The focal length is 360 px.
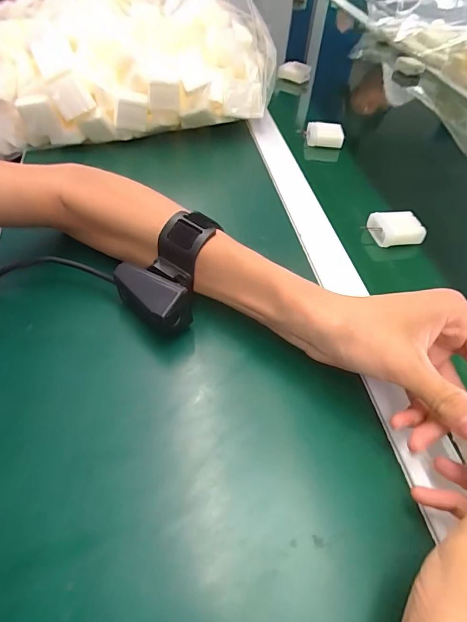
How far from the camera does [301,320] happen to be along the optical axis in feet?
0.80

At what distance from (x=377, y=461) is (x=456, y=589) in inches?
3.88

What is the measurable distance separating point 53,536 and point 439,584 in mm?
200

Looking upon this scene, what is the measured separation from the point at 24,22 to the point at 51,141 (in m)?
0.11

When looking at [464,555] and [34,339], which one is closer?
[464,555]

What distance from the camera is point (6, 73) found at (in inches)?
18.05

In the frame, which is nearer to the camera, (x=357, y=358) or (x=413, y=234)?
(x=357, y=358)

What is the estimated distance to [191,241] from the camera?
28.8 centimetres

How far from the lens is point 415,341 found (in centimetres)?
21.6

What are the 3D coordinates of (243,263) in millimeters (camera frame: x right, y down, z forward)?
(8, -32, 274)

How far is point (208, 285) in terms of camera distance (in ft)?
0.95

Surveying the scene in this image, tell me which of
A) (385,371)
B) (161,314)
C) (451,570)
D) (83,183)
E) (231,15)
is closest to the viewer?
(451,570)

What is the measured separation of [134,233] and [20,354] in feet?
0.43

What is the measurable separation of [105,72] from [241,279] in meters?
0.34

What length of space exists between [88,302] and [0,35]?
1.128 feet

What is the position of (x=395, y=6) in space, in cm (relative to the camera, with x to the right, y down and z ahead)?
(39.6, -72.5, 98.3)

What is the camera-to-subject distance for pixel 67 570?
18.3 cm

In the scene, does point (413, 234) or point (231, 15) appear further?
point (231, 15)

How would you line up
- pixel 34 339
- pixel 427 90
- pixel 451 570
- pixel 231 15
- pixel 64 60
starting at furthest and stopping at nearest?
pixel 427 90
pixel 231 15
pixel 64 60
pixel 34 339
pixel 451 570

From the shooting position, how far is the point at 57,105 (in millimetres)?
462

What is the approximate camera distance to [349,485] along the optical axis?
22.4 centimetres

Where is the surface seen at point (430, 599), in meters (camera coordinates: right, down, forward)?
(0.084, 0.124, 0.137)

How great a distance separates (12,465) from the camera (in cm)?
22.1
